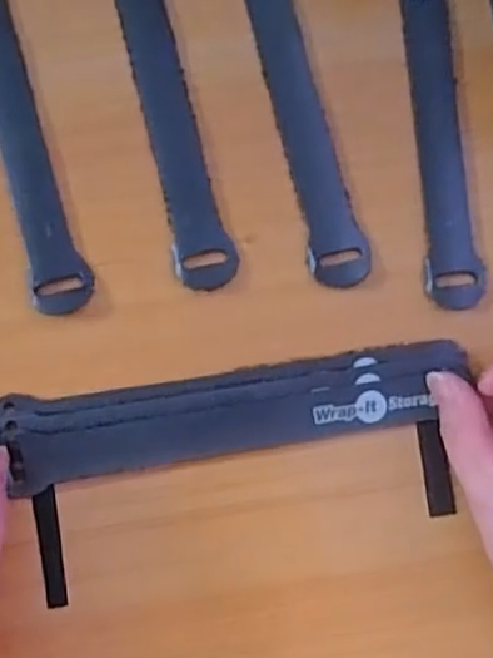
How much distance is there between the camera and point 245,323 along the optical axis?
33.1cm

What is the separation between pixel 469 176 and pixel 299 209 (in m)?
0.08

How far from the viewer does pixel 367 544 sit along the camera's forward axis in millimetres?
323

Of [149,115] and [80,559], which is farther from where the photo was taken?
[149,115]

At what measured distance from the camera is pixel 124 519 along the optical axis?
0.32 m

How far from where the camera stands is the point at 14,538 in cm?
30.9

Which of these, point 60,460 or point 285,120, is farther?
point 285,120

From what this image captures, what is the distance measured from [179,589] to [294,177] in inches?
7.14

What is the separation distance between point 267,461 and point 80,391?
0.08 metres

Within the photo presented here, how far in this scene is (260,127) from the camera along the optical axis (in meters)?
0.35

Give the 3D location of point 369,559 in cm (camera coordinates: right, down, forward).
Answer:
(5.2, 9.7, 32.2)

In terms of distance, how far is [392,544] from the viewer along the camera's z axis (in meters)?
0.32

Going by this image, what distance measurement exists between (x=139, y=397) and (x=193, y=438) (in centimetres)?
2.8

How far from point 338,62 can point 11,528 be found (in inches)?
9.54

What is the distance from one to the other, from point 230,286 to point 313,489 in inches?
3.63

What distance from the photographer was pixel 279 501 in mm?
324

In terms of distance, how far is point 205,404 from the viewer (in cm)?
32.4

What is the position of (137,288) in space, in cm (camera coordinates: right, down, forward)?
(-4.6, -1.6, 33.0)

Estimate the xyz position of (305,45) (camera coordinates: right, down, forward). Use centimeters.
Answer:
(2.6, -12.2, 35.7)

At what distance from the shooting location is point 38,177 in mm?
336
